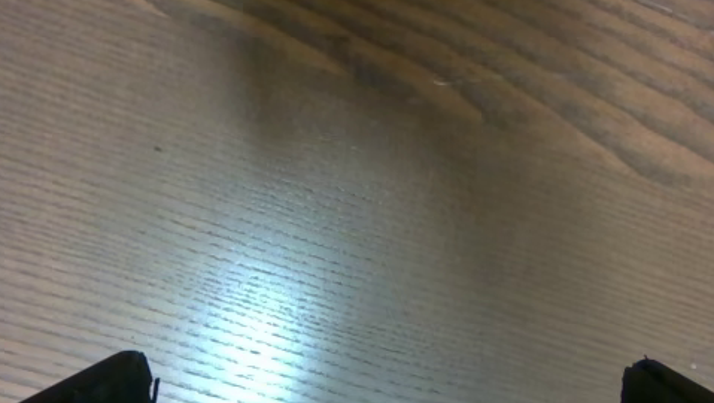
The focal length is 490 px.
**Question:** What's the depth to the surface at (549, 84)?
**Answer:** The camera is 208mm from the surface at (549, 84).

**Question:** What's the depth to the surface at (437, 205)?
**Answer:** The camera is 214mm from the surface at (437, 205).

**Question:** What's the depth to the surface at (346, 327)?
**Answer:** The camera is 221mm from the surface at (346, 327).

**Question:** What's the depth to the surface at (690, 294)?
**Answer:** The camera is 228mm from the surface at (690, 294).

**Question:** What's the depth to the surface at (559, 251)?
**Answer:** The camera is 221mm from the surface at (559, 251).

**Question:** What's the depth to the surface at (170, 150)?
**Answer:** The camera is 205mm from the surface at (170, 150).

